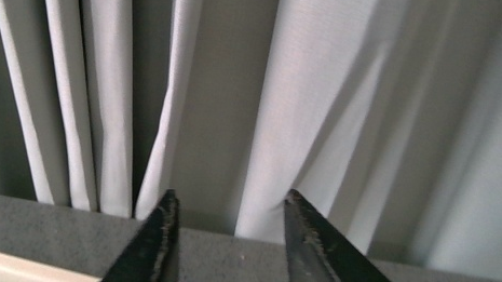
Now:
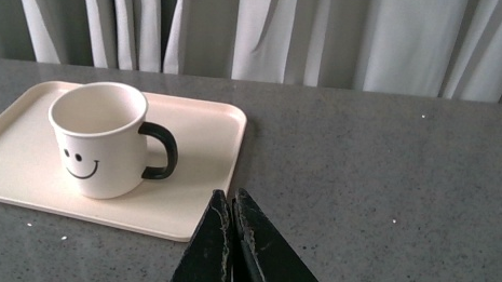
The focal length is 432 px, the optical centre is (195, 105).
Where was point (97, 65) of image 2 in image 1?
[40, 199]
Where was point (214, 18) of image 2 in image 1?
[214, 152]
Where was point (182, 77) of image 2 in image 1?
hidden
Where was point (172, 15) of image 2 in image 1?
[149, 149]
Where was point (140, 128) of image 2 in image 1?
out of view
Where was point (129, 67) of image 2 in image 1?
[85, 207]
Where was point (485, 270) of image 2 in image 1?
out of view
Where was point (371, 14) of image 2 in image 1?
[459, 168]
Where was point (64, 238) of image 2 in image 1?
out of view
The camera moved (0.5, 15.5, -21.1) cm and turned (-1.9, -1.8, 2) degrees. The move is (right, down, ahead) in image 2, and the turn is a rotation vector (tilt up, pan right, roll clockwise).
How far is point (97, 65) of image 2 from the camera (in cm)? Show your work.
In image 1: (40, 199)
Lens distortion: small
Corrected for the turn = (40, 199) rotated by (1.9, 1.8, -2) degrees = (59, 188)
Parallax in y = 188 - 65 = 123 px
Pixels from centre = 188 - 105 = 83 px
Depth = (focal length * move down - pixels from centre * move ahead) / parallax = (432 * 15.5 - 83 * (-21.1)) / 123 = (6696 - (-1751.3)) / 123 = 8447.3 / 123 = 68.7 cm
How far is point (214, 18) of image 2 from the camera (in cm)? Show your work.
In image 1: (214, 152)
Lens distortion: small
Corrected for the turn = (214, 152) rotated by (1.9, 1.8, -2) degrees = (229, 137)
Parallax in y = 137 - 18 = 119 px
Pixels from centre = 137 - 105 = 32 px
Depth = (focal length * move down - pixels from centre * move ahead) / parallax = (432 * 15.5 - 32 * (-21.1)) / 119 = (6696 - (-675.2)) / 119 = 7371.2 / 119 = 61.9 cm
